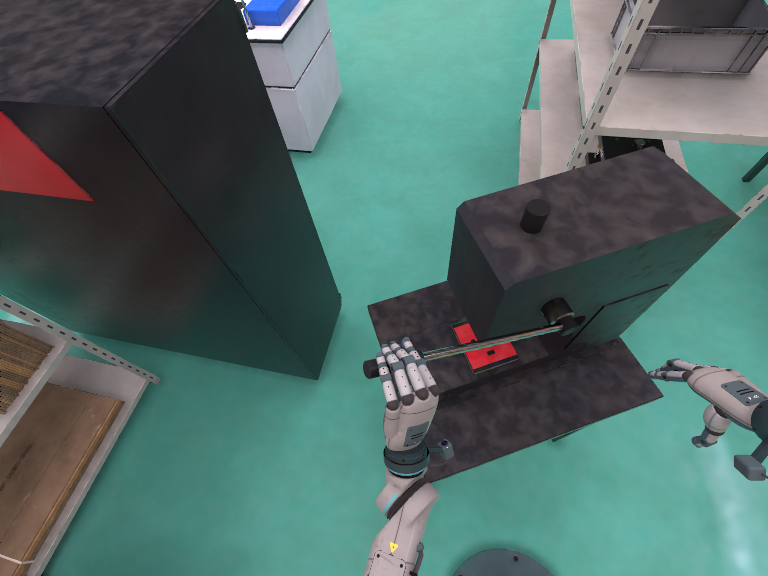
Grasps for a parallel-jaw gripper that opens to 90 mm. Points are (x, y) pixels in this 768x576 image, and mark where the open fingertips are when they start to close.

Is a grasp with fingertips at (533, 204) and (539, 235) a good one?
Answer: Yes

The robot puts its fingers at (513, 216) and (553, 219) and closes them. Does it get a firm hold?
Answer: Yes

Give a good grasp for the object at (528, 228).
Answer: [[516, 214], [550, 224]]

